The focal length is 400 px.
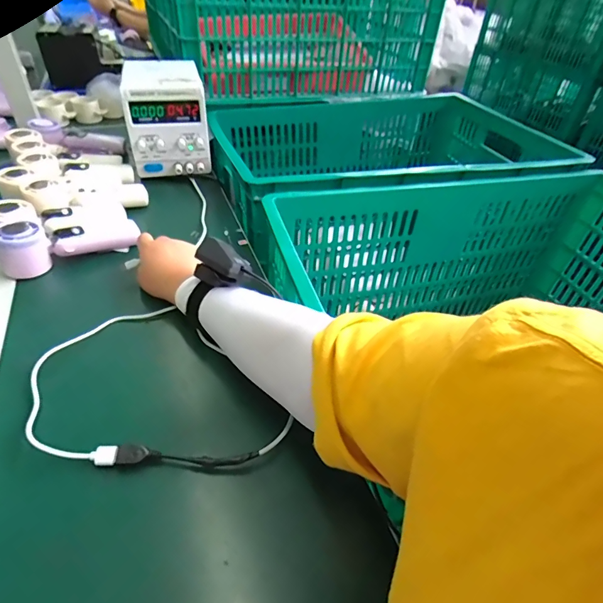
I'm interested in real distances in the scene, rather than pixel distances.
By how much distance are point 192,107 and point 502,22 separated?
210.0 centimetres

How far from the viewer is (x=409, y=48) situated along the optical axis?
1075mm

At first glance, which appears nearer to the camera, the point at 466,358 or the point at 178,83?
the point at 466,358

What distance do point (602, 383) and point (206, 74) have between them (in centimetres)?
99.1

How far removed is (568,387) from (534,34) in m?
2.283

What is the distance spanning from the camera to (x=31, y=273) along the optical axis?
50.4 centimetres

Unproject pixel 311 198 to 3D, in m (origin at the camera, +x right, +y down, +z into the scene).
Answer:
(0.015, -0.156, 0.611)

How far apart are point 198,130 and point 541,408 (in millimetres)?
674

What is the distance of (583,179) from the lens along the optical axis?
73.0 centimetres

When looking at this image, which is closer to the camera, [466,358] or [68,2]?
[466,358]

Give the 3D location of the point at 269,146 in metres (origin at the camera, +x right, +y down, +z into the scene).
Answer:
(-0.082, -0.394, 1.027)

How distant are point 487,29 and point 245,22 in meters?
1.797

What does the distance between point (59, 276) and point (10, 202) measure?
0.400ft

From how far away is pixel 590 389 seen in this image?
0.151 m

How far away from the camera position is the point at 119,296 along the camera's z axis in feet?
1.648

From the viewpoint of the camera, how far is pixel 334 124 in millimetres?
1024

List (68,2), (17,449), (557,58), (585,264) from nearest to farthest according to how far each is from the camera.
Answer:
(17,449) → (585,264) → (557,58) → (68,2)

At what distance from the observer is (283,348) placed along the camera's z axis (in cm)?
32.6

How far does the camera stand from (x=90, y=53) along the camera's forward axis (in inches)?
39.18

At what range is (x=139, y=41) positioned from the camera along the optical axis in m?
1.513

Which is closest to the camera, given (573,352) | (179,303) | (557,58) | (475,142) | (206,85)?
(573,352)

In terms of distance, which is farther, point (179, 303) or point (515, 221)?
point (515, 221)

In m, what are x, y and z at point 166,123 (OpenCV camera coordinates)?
(-0.221, -0.292, 0.662)
